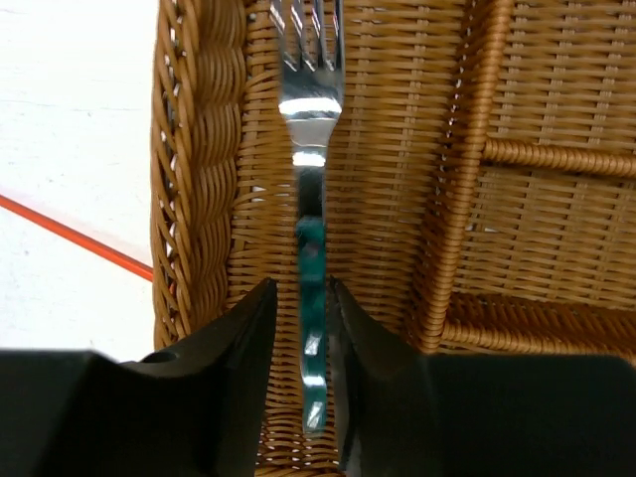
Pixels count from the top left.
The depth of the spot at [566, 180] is 208 mm.
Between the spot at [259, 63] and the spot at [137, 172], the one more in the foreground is the spot at [259, 63].
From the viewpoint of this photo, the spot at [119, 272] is 242 mm away.
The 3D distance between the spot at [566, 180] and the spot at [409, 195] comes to 84 mm.
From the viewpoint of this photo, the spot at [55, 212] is 233 mm away.
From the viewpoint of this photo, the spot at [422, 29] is 191 mm away.
